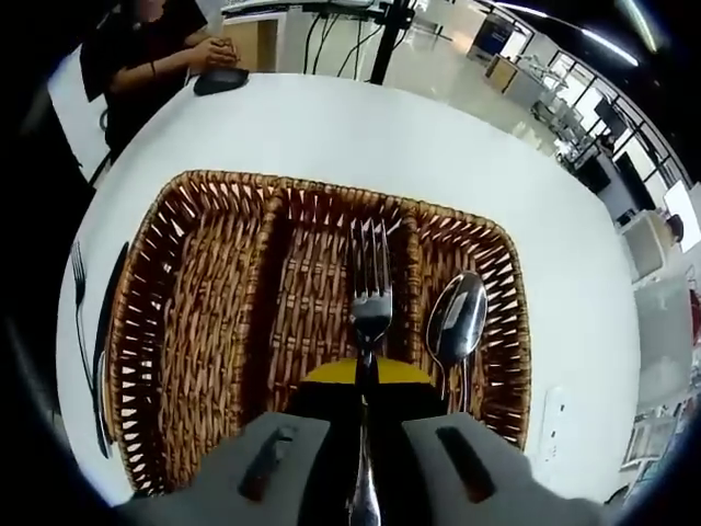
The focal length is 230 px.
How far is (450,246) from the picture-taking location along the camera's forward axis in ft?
0.586

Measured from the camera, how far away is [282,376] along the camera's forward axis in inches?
4.81

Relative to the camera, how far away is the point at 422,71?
104.26 inches

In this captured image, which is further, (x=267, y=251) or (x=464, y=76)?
(x=464, y=76)

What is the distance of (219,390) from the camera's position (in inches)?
4.26

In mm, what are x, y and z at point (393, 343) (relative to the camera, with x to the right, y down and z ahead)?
(18, 52, 131)

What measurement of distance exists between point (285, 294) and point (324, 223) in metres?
0.057

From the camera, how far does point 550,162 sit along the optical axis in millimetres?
378

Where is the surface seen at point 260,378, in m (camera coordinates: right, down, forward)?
(-0.062, 0.073, 0.113)

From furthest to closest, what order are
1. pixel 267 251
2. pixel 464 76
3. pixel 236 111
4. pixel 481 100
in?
1. pixel 464 76
2. pixel 481 100
3. pixel 236 111
4. pixel 267 251

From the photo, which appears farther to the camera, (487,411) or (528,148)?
(528,148)

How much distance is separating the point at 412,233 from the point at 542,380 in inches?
8.34

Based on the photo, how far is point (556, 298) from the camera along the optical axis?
20.5 cm

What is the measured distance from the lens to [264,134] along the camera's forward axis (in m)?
0.214

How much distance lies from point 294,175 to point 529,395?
254 millimetres

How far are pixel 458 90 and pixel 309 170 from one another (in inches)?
145.41

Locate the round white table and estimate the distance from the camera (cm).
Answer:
(362, 143), 23.3 cm

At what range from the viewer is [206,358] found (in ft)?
0.376
